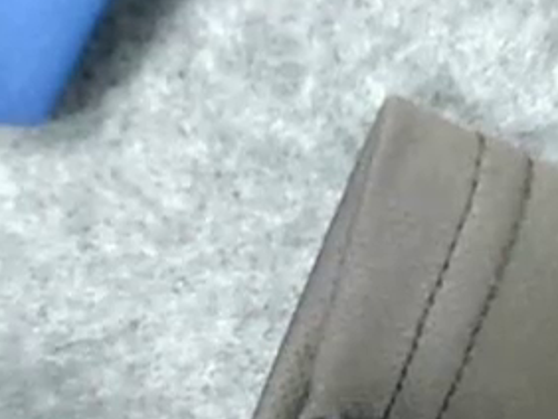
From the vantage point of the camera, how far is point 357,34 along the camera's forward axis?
0.376ft

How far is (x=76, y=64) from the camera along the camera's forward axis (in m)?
0.110

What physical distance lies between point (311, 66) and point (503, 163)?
0.027 meters

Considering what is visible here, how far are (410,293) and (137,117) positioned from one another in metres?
0.041

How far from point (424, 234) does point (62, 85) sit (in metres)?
0.047

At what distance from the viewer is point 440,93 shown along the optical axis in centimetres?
11.5

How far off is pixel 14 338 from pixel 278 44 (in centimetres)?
5.2

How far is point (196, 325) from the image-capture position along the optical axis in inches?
4.78

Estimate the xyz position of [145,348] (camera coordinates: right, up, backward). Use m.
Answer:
(-0.018, -0.019, -0.122)

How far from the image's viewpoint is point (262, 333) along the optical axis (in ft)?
0.398

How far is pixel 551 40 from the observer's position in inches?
4.45

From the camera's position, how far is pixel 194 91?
117 mm

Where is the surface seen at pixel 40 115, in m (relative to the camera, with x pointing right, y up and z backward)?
(-0.028, 0.011, -0.111)

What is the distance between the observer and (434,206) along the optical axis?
0.379 ft

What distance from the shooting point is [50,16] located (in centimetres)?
10.6

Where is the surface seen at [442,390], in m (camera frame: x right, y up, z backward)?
(0.022, -0.024, -0.119)

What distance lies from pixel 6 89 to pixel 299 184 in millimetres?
36

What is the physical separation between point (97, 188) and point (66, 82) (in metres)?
0.015
